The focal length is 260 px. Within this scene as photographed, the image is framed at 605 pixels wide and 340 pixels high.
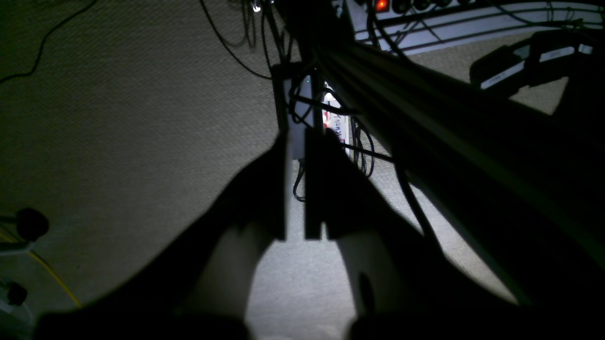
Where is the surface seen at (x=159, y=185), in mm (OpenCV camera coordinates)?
(-411, 35, 709)

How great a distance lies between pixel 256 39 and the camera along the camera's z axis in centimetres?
56.5

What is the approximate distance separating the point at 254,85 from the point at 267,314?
3.071 ft

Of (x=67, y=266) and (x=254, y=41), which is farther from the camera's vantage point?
(x=67, y=266)

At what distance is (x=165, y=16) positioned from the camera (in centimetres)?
52.0

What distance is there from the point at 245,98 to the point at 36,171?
567mm

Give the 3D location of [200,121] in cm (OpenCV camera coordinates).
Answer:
(-26.6, -12.8, 63.7)

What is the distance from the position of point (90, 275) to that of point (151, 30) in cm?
80.9

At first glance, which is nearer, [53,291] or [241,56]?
[241,56]

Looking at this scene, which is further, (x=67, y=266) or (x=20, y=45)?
(x=67, y=266)

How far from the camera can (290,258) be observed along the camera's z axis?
92.4 centimetres

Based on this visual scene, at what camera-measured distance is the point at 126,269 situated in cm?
84.7

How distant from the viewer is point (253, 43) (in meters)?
0.568

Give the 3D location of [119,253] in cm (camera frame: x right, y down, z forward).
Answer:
(-59.7, 25.8, 80.9)

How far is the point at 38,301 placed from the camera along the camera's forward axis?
863mm

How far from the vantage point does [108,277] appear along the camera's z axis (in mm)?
852

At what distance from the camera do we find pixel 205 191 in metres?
0.740

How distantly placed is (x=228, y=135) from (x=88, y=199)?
1.432 ft

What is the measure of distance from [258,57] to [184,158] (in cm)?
32.7

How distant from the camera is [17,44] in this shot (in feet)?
1.663

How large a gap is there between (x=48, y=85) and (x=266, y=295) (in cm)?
91.7
